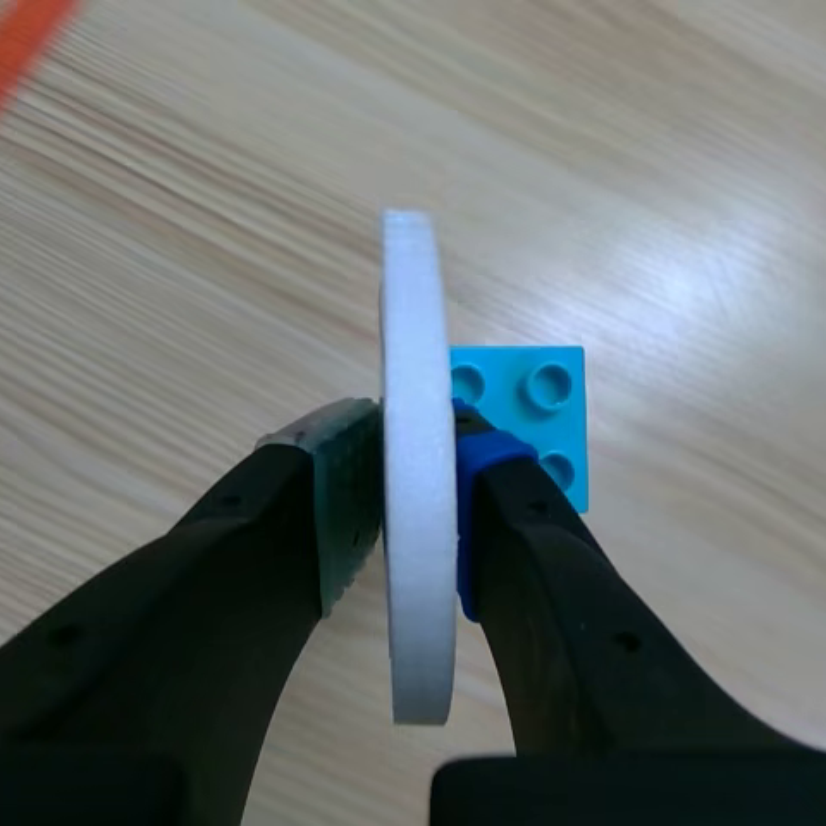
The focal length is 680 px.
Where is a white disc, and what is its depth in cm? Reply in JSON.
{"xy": [420, 489], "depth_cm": 7.7}
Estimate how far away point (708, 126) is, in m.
0.250
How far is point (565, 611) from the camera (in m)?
0.069
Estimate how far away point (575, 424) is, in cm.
14.3
